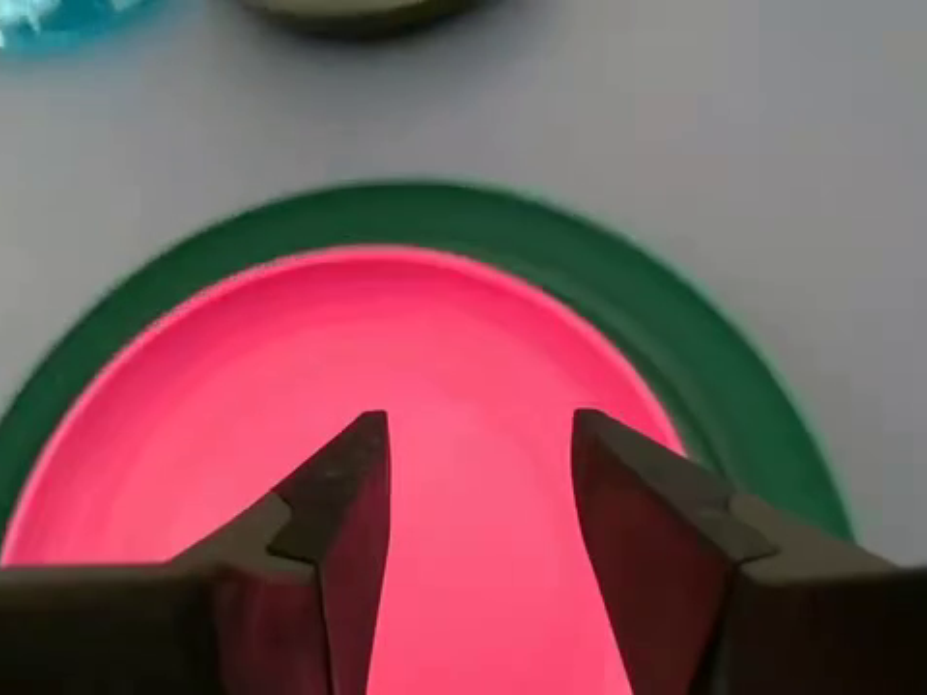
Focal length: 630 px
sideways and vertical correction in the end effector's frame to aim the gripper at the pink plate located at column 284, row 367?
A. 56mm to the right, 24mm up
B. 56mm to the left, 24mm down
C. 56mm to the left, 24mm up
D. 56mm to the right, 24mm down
B

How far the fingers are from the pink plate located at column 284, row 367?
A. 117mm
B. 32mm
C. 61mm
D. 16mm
A

